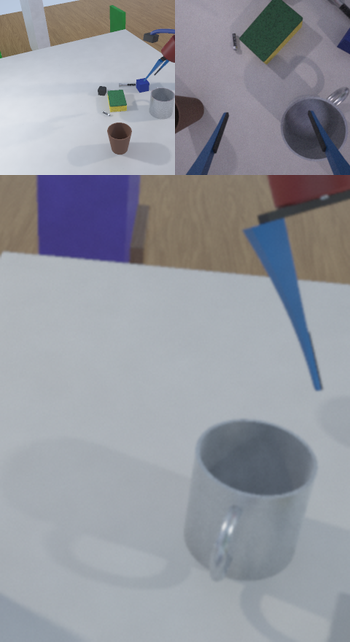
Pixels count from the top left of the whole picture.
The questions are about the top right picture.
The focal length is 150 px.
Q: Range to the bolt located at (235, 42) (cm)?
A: Approximately 31.5 centimeters.
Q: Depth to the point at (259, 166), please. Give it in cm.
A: It's 30.9 centimeters away.
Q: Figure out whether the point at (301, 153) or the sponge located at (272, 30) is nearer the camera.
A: The point at (301, 153) is nearer.
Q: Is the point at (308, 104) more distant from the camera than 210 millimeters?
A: yes
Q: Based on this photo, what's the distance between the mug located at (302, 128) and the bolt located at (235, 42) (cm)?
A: The distance is about 22.8 centimeters.
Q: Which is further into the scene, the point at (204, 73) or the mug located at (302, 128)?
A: I think the point at (204, 73).
